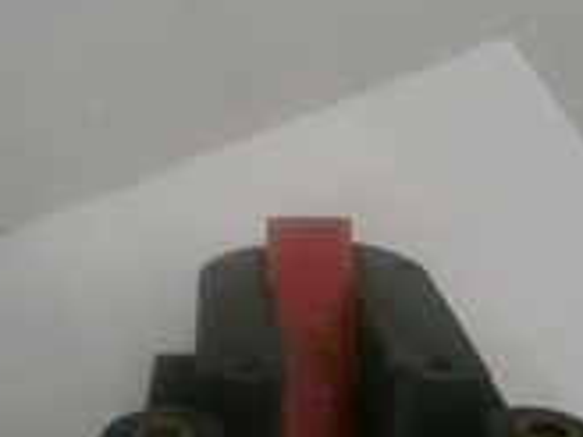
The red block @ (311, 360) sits 94 millimeters from the camera.
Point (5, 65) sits 161 millimeters from the camera.
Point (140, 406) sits 129 millimeters from the camera.
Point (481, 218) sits 146 millimeters from the camera.
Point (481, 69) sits 162 millimeters from the camera.
